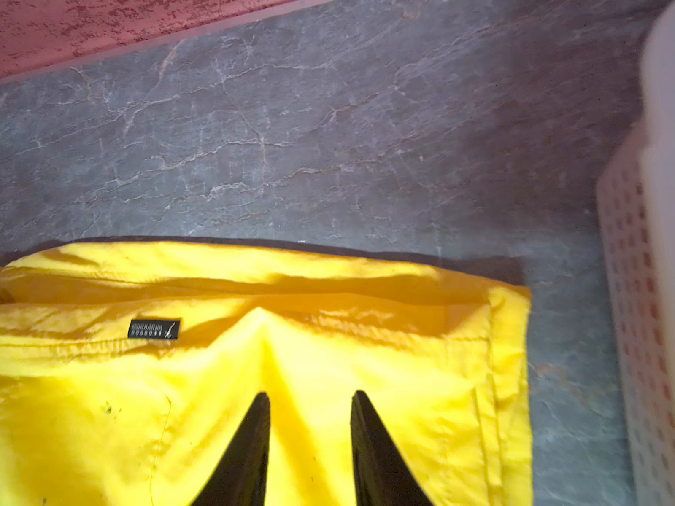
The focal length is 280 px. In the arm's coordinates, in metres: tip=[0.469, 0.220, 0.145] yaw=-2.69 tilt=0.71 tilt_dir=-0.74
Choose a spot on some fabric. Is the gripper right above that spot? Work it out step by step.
Fabric: pixel (54, 412)
Going straight down, the gripper lands at: (346, 359)
Gap right in the image: about -0.259 m
Gap up in the image: about -0.053 m
Image right, in the arm's axes = (cos(yaw), sin(yaw)) = (cos(-2.69), sin(-2.69)) = (-0.900, -0.436)
Image up, in the arm's axes = (-sin(yaw), cos(yaw)) = (0.436, -0.900)
Move = gap right * image right + gap up * image up = -0.259 * (-0.900, -0.436) + (-0.053) * (0.436, -0.900) = (0.210, 0.161) m
Goal = tip + move = (0.469, 0.220) + (0.210, 0.161) = (0.679, 0.381) m
Length of the move = sqrt(0.210^2 + 0.161^2) = 0.265 m
Lined up (within 0.02 m)? 0.265 >= 0.02, so no
